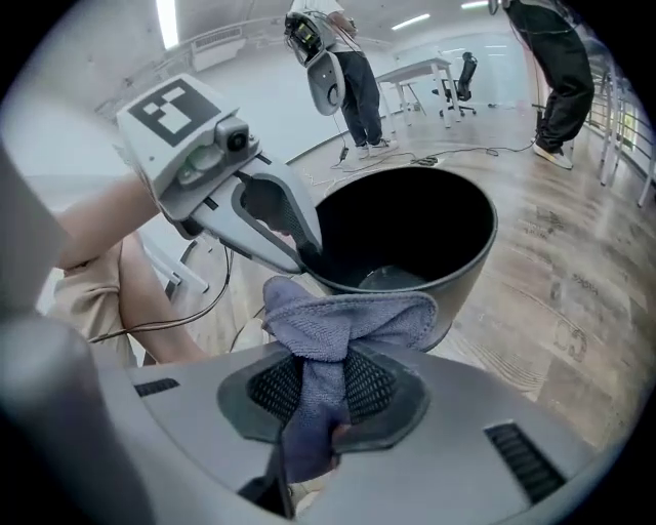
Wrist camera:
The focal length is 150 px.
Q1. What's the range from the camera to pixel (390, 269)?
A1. roughly 27.4 centimeters

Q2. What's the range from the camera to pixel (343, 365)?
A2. roughly 8.7 centimeters

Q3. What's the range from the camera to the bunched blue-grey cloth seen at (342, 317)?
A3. roughly 8.5 centimeters

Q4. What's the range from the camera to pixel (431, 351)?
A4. roughly 23.6 centimeters

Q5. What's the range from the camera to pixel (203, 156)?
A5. roughly 8.6 centimeters

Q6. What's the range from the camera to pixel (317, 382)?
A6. roughly 8.3 centimeters

